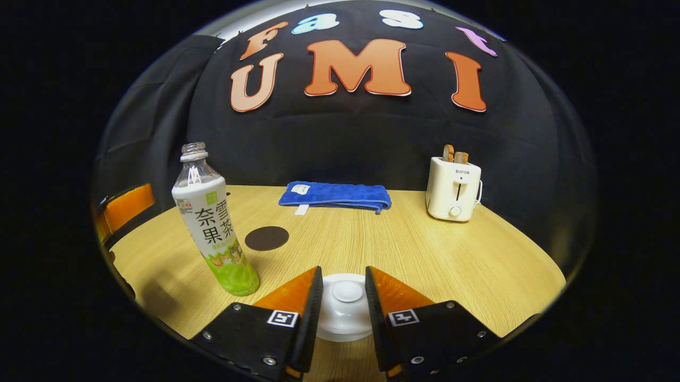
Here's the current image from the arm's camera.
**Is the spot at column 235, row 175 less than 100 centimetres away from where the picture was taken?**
yes

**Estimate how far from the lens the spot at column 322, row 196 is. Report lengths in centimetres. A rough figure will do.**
52 centimetres

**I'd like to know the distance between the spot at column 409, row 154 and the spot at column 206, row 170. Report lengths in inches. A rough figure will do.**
23 inches

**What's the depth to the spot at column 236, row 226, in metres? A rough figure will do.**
0.36 metres

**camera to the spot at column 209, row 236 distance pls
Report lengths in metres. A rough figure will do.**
0.11 metres

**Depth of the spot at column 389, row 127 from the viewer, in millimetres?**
534 millimetres

